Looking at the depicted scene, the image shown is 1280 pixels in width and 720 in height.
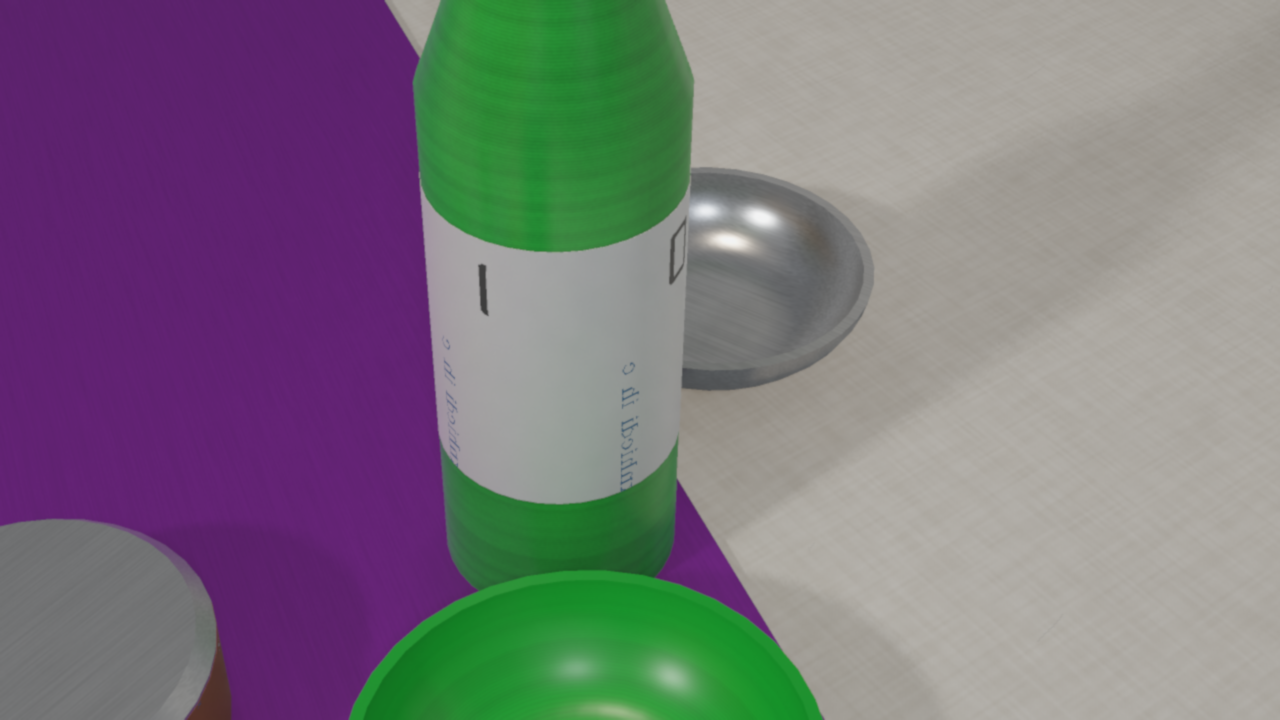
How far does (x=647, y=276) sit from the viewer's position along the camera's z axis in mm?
395

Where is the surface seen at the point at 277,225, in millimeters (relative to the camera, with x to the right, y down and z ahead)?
(-115, -43, 576)

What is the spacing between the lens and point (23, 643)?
1.317ft

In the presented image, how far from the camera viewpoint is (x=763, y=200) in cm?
55.9

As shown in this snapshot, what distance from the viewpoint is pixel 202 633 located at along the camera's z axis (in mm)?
406

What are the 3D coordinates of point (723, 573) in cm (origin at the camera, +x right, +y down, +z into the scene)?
(2.2, 5.5, 46.8)

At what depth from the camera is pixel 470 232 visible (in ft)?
1.259

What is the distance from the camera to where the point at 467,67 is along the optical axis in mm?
364

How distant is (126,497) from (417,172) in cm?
16.4

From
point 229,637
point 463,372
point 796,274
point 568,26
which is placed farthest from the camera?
point 796,274

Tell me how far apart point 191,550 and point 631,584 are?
122 mm

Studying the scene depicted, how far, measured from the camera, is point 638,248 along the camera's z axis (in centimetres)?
38.8

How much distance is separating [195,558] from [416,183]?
17.1 cm

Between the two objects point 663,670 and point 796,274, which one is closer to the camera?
point 663,670

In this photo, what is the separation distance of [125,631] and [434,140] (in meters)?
0.131

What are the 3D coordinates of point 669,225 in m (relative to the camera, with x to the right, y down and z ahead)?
(0.006, -0.029, 0.393)

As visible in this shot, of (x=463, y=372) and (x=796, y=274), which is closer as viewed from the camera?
(x=463, y=372)

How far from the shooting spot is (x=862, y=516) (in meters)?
0.488

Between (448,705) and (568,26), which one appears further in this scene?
(448,705)

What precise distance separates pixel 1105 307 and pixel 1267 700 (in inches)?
5.94

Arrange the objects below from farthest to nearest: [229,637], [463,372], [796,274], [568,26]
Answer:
[796,274]
[229,637]
[463,372]
[568,26]

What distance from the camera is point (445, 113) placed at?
1.217 feet

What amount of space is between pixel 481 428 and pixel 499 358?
0.081 ft
